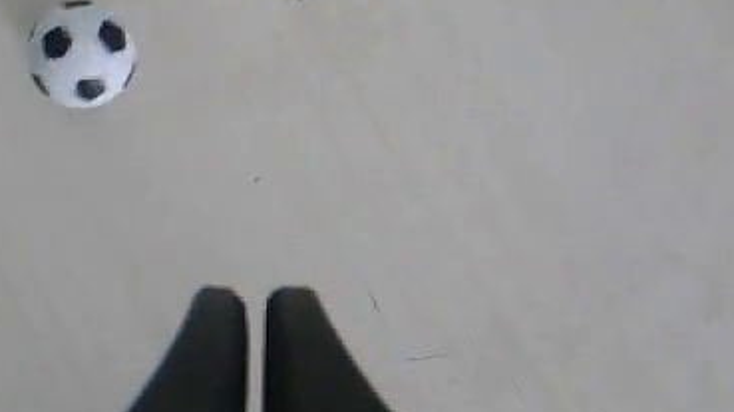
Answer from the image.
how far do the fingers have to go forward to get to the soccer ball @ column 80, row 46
approx. 22.0 cm

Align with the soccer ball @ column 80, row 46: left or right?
left

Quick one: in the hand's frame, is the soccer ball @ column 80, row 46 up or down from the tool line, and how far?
3.0 cm down

